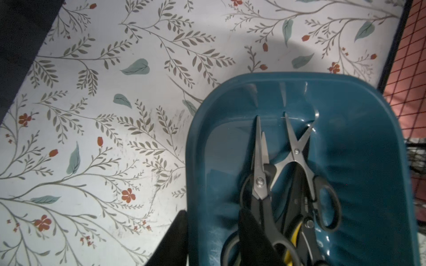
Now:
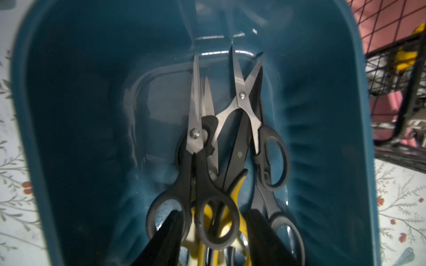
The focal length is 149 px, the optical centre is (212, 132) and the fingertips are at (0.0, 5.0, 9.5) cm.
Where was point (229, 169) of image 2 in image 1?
[287, 214]
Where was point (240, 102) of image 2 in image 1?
[295, 156]
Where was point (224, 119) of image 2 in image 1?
[281, 168]
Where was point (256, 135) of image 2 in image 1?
[312, 184]
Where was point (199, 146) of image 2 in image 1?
[264, 193]
